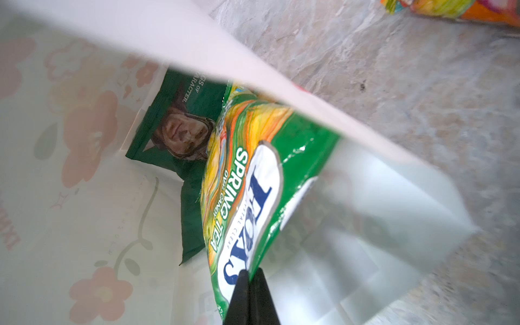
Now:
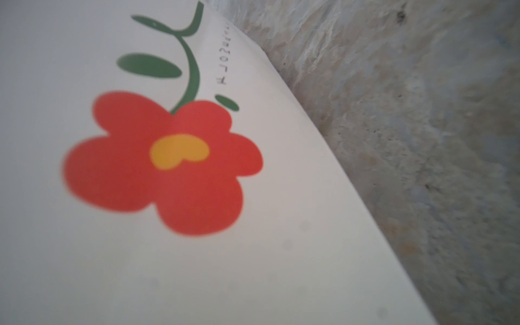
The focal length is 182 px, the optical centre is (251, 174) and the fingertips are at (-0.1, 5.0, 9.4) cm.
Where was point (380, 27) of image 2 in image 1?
[351, 89]
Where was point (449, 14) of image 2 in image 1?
[386, 94]
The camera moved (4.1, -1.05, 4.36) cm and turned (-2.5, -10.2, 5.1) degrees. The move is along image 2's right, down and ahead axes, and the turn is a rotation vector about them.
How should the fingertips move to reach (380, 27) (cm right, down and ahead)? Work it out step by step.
Match in image 1: (351, 89)
Lens distortion: small
Corrected for the turn = (351, 89) rotated by (2.5, 10.2, -5.1) degrees = (391, 56)
Disparity in y = 56 - 27 = 29 px
Pixels from centre = 56 - 174 = -118 px
Depth = (focal length * move down - pixels from centre * move ahead) / disparity = (182 * (-1.05) - (-118) * 4.36) / 29 = (-191.1 - (-514.48)) / 29 = 323.38 / 29 = 11.2 cm
Right of the camera ≈ 8.0 cm
Down from the camera ≈ -8.5 cm
Offset = (right, down, depth) - fingertips = (8.0, -8.5, 11.2) - (-0.1, 5.0, 9.4) = (8.1, -13.5, 1.8) cm
Would the fingertips close on that exact spot? no
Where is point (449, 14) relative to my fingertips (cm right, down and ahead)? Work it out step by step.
Match in image 1: (386, 94)
Lens distortion: small
Corrected for the turn = (386, 94) rotated by (2.5, 10.2, -5.1) degrees = (439, 54)
Disparity in y = 54 - 14 = 40 px
Pixels from centre = 54 - 174 = -120 px
Depth = (focal length * move down - pixels from centre * move ahead) / disparity = (182 * (-1.05) - (-120) * 4.36) / 40 = (-191.1 - (-523.2)) / 40 = 332.1 / 40 = 8.3 cm
Right of the camera ≈ 9.0 cm
Down from the camera ≈ -6.8 cm
Offset = (right, down, depth) - fingertips = (9.0, -6.8, 8.3) - (-0.1, 5.0, 9.4) = (9.1, -11.8, -1.1) cm
Would the fingertips close on that exact spot? no
